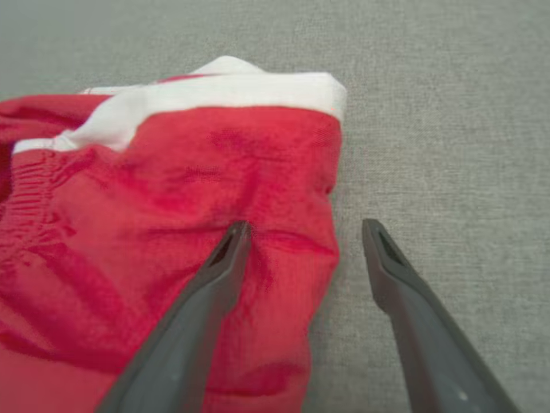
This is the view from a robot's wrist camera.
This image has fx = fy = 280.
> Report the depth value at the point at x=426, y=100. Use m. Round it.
0.13 m.
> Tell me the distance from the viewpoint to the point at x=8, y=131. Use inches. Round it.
5 in.
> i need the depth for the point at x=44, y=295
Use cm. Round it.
10 cm.
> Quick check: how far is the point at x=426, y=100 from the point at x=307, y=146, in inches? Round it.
3 in.
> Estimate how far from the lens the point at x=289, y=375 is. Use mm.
92 mm.
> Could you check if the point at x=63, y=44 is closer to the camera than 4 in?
No.
